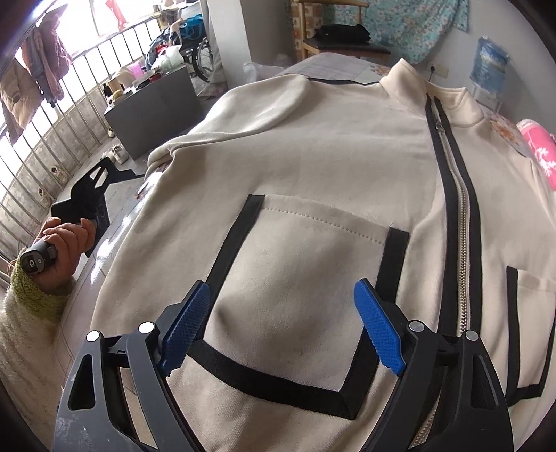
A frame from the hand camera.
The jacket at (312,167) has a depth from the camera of 0.180 metres.
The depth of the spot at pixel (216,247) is 0.151 metres.
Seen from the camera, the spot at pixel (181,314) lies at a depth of 0.077 metres.
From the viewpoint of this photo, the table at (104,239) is 0.170 metres away.
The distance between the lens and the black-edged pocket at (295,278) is 0.129 metres.
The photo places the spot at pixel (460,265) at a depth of 0.115 metres.
